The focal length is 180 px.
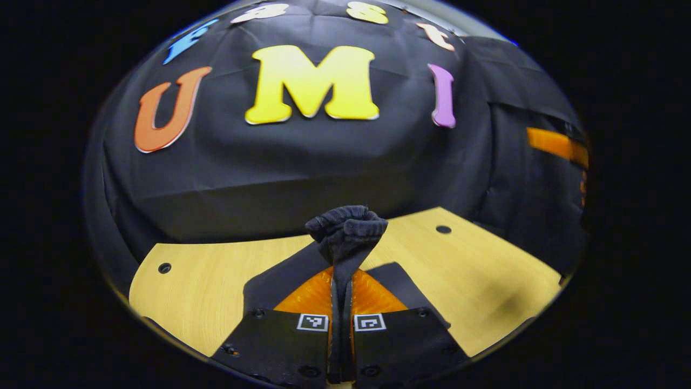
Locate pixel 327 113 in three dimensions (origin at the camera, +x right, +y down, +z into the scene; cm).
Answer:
(-4.1, -23.2, 37.5)

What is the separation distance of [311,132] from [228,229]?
38.9 cm

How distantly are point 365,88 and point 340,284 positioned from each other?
472mm

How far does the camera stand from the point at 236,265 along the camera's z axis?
32.9cm

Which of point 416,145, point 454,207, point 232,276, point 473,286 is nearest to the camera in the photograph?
point 473,286

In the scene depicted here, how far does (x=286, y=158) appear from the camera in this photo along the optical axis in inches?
15.39

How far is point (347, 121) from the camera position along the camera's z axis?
0.394 m

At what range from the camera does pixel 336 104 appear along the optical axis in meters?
0.370

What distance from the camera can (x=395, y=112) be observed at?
0.393m

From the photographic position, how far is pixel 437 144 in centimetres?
47.3

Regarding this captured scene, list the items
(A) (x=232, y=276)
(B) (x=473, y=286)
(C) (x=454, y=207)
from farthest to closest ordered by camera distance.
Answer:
(C) (x=454, y=207)
(A) (x=232, y=276)
(B) (x=473, y=286)

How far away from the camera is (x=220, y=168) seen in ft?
1.144

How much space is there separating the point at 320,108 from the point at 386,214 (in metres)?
0.397

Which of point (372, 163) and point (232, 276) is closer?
point (232, 276)

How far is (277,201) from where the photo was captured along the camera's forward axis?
16.83 inches

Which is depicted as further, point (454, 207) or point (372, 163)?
point (454, 207)

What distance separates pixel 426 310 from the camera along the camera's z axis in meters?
0.060

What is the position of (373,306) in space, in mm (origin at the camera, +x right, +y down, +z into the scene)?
(16, 69, 77)

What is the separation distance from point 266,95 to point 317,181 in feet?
0.944

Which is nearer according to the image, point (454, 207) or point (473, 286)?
point (473, 286)

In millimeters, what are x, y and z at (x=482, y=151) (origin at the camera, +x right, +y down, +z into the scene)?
(569, -217, 517)

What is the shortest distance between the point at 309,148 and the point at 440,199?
0.493 meters

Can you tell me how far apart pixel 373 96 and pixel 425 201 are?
0.420 meters
